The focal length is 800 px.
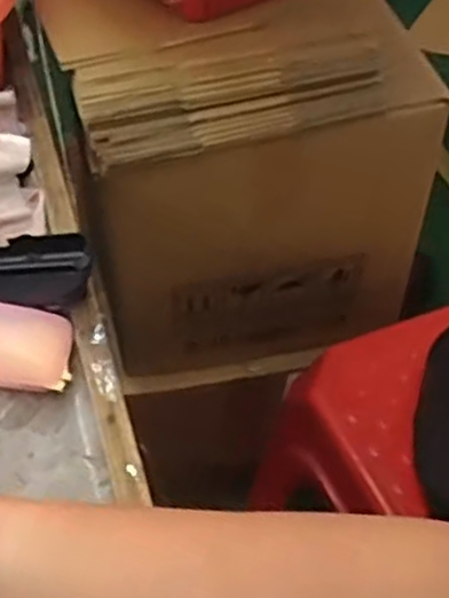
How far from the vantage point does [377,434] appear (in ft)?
2.342

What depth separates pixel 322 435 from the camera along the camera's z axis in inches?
28.66

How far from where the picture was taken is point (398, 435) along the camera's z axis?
715 mm

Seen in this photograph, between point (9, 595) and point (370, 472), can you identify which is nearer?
point (9, 595)

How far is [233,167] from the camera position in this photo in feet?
2.207

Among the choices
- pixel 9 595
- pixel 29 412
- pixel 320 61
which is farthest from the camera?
pixel 320 61

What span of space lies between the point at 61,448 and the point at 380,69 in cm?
39.6

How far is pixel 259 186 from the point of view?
697 mm

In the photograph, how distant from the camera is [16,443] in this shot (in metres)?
0.496

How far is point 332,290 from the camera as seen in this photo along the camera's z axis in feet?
2.789

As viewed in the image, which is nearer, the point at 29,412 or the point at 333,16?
the point at 29,412

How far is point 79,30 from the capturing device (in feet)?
2.176

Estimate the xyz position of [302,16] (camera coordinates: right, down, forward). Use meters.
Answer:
(0.065, -0.234, 0.655)

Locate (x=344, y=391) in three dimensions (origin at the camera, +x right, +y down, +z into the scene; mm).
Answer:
(105, 81, 745)

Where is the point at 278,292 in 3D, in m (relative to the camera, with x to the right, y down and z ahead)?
(0.055, -0.008, 0.848)

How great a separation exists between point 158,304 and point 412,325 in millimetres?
247

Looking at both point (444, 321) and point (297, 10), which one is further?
point (444, 321)

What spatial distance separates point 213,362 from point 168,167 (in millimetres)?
304

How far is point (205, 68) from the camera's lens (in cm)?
63.2

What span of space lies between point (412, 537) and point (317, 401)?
37.9 cm

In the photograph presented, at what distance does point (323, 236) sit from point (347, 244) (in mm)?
32

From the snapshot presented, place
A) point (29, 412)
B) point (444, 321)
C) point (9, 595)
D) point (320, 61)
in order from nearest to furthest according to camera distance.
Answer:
1. point (9, 595)
2. point (29, 412)
3. point (320, 61)
4. point (444, 321)

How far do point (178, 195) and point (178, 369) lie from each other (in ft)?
0.884
